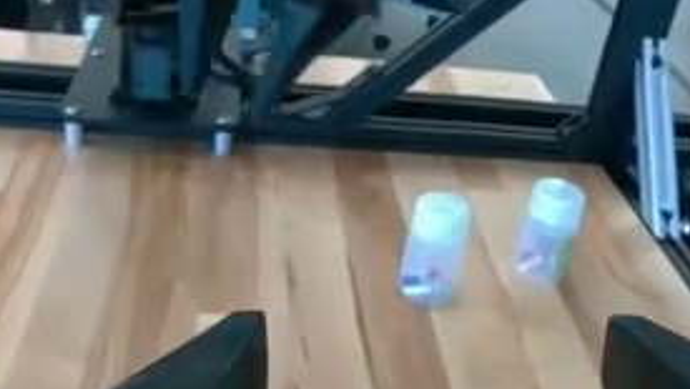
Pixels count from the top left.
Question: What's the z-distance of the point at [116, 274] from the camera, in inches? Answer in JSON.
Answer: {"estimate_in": 18.5}

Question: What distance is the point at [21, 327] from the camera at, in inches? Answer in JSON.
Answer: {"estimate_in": 16.7}

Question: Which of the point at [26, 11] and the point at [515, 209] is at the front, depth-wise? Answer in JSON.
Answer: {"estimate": "point at [515, 209]"}

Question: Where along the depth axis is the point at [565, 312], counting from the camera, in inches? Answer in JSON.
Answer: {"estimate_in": 19.2}

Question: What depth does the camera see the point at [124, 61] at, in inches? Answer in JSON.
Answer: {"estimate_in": 23.5}

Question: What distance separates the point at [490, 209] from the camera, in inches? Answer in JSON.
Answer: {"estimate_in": 23.0}

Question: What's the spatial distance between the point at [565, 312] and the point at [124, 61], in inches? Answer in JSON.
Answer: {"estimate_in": 14.0}

